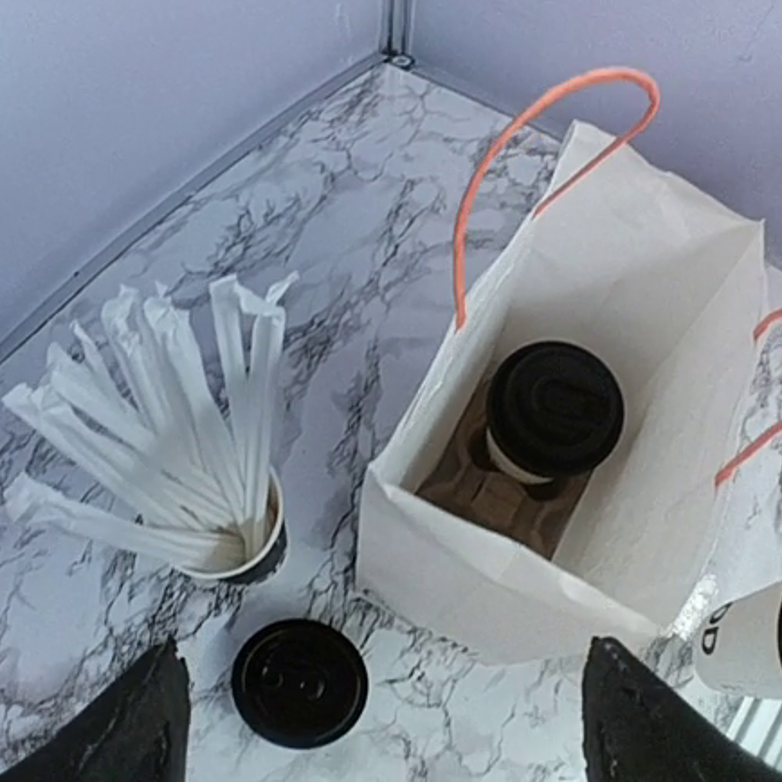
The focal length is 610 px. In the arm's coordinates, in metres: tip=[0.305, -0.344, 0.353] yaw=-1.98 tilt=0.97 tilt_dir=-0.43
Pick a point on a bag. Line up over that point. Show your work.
Bag: pixel (642, 272)
Spot straight below the gripper: (372, 690)
Gap right in the picture ≈ 0.155 m
Gap up in the picture ≈ 0.210 m
Picture right, in the arm's axes = (cos(yaw), sin(yaw)) = (cos(-1.98), sin(-1.98)) = (-0.398, -0.917)
Picture up, in the arm's axes = (-sin(yaw), cos(yaw)) = (0.917, -0.398)
Move = gap right × picture right + gap up × picture up = 0.155 × (-0.398, -0.917) + 0.210 × (0.917, -0.398) = (0.131, -0.226) m
New position = tip + move = (0.305, -0.344) + (0.131, -0.226) = (0.436, -0.570) m
Length of the move = √(0.131² + (-0.226)²) = 0.261 m
Already lined up (within 0.02 m)? 0.261 ≥ 0.02, so no
